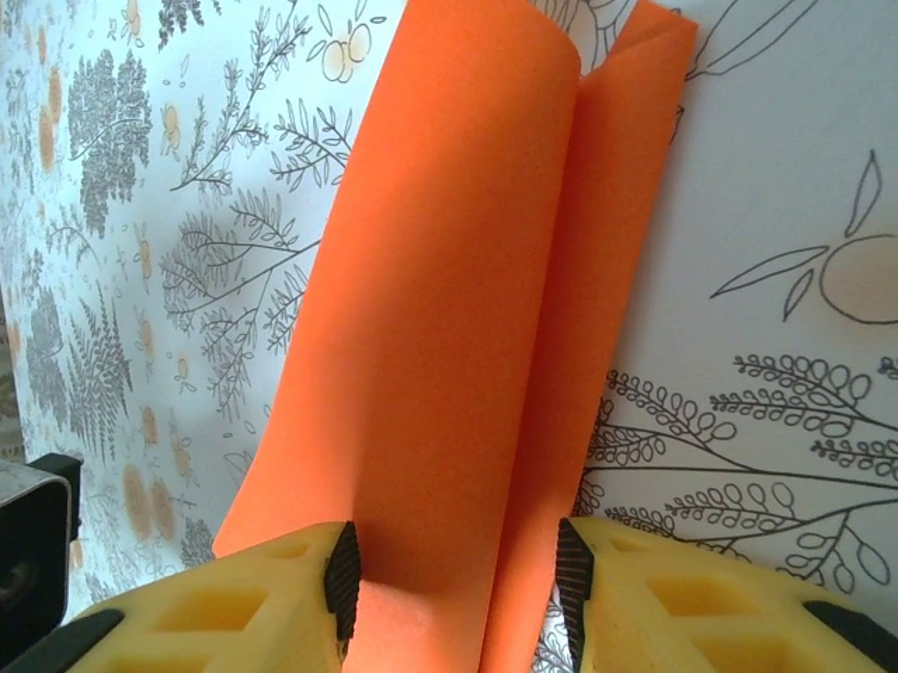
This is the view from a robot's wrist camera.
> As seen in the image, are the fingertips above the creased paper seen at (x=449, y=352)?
No.
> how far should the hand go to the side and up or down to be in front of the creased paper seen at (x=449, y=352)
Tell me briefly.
The offset is 0.002 m left and 0.032 m up.
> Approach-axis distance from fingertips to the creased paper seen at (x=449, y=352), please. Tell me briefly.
Close to 0.009 m.
